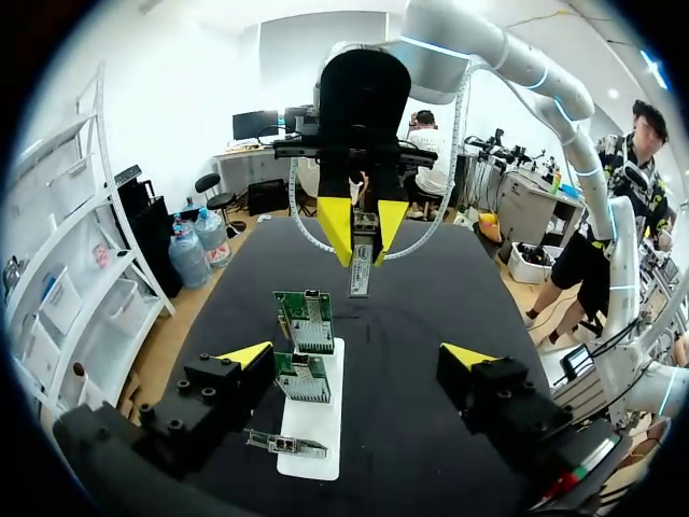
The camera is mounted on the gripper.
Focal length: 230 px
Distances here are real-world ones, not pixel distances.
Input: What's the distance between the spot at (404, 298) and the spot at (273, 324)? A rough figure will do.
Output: 25 cm
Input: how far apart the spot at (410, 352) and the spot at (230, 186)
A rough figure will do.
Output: 302 cm
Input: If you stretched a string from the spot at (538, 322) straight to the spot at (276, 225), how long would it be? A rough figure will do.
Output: 173 cm
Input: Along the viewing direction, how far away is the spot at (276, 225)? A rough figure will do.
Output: 65 cm
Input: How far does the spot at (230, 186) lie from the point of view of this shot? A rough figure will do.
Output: 254 cm
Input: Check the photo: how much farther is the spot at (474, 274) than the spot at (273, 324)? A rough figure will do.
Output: 12 cm
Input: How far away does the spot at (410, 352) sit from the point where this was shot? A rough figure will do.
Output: 34 cm
